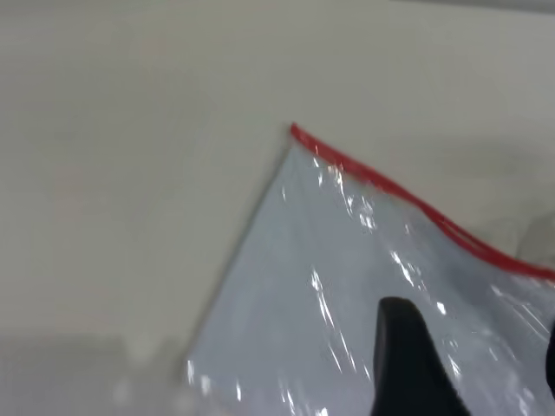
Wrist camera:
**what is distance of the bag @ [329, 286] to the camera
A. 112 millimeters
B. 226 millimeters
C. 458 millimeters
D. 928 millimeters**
C.

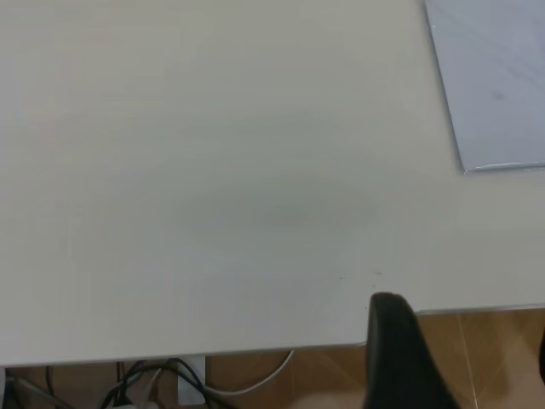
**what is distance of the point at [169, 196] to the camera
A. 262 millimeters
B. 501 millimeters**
B.

